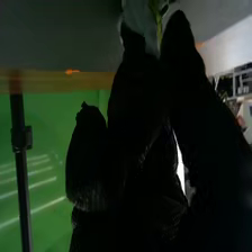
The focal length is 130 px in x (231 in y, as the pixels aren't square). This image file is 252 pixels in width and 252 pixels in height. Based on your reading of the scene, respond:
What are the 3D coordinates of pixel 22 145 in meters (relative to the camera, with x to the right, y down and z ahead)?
(-0.235, 0.026, 0.281)

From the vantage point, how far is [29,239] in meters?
0.292

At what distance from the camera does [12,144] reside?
27.5cm

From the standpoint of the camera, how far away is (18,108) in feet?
0.910

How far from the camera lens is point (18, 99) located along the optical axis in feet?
0.905

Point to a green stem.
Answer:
[159,26]

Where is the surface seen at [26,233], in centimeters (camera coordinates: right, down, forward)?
(-23.1, 14.0, 28.8)

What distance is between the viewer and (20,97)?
28.1cm

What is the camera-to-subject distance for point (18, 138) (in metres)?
0.278

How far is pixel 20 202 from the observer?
0.930 ft

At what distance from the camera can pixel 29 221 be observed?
29.6 centimetres
